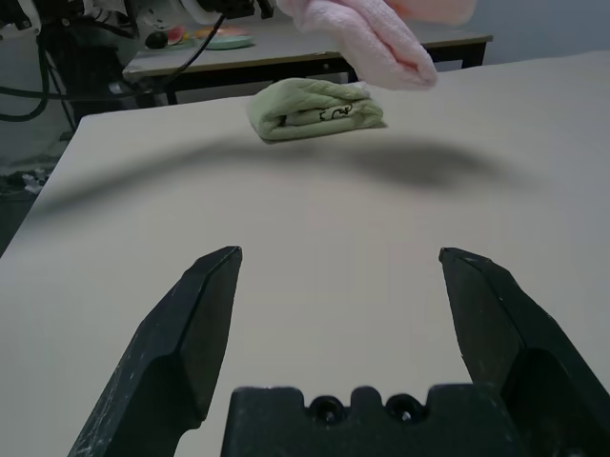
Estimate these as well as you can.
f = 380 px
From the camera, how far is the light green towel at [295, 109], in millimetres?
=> 487mm
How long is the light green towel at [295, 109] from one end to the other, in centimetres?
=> 17.2cm
